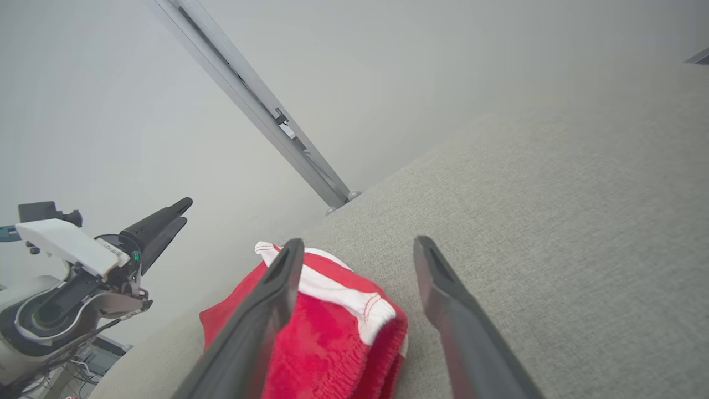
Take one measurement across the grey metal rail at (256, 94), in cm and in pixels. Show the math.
Real size ≈ 7.3 cm
Endpoints: (240, 109), (266, 86)
Size in pixels = sqrt((266 - 240)^2 + (109 - 86)^2) = 35 px
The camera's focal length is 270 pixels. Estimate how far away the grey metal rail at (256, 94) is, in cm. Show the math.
Distance = focal length * real size / size in pixels = 270 * 7.3 / 35 = 56.3 cm
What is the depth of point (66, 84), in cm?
52.0
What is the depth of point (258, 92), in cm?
55.7
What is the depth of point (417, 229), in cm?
24.9
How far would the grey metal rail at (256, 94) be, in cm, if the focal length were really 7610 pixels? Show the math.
Distance = focal length * real size / size in pixels = 7610 * 7.3 / 35 = 1587.2 cm
